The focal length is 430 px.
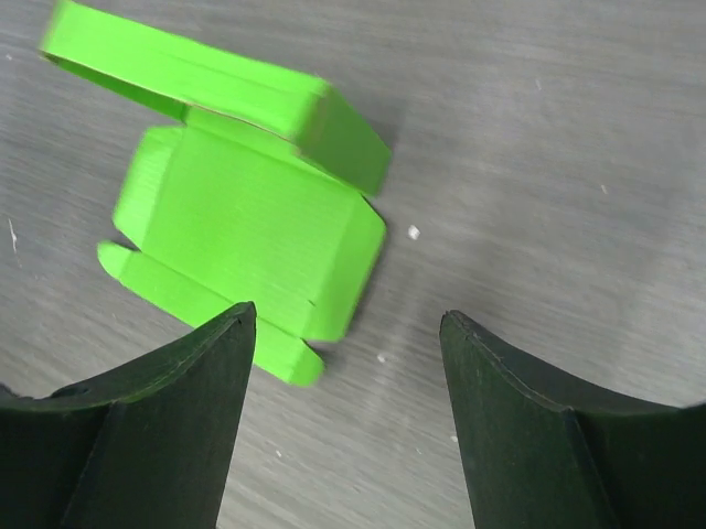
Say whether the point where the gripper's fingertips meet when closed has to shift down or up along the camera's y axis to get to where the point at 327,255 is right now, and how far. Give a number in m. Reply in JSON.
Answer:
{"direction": "up", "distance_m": 0.022}

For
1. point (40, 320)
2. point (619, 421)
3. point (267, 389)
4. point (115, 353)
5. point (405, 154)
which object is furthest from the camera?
point (40, 320)

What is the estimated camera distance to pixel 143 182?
0.25 meters

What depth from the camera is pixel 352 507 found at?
21.2cm

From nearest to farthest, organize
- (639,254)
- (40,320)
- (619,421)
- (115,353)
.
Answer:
(619,421) → (639,254) → (115,353) → (40,320)

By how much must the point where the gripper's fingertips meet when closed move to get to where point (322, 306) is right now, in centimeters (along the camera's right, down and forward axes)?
(-1.3, 0.3, 6.7)

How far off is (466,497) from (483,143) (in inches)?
6.32

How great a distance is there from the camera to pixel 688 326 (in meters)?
0.17

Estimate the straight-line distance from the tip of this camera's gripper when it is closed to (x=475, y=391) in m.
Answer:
0.06

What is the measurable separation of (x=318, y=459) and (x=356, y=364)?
54 millimetres

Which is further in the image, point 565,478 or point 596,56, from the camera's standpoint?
point 596,56

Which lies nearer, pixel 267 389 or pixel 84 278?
pixel 267 389

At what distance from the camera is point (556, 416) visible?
0.06 metres

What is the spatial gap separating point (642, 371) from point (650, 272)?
4.0 cm

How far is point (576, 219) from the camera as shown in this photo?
0.596 feet

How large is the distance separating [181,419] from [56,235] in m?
0.26

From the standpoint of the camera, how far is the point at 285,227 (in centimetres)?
22.4

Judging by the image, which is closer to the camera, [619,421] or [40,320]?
[619,421]

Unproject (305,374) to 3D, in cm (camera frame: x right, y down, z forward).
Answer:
(-2.5, 5.5, 21.5)

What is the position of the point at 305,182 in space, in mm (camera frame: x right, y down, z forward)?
(-25, -42, 220)

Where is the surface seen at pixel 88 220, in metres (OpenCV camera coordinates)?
(-0.168, -0.027, 0.270)

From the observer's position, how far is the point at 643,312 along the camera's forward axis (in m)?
0.17

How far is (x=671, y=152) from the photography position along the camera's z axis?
17.1 cm

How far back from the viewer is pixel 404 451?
0.20m

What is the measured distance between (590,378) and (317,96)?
156mm

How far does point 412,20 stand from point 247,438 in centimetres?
22.9

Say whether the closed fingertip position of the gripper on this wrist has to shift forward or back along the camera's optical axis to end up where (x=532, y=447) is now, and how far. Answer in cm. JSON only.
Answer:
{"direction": "back", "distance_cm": 7.6}
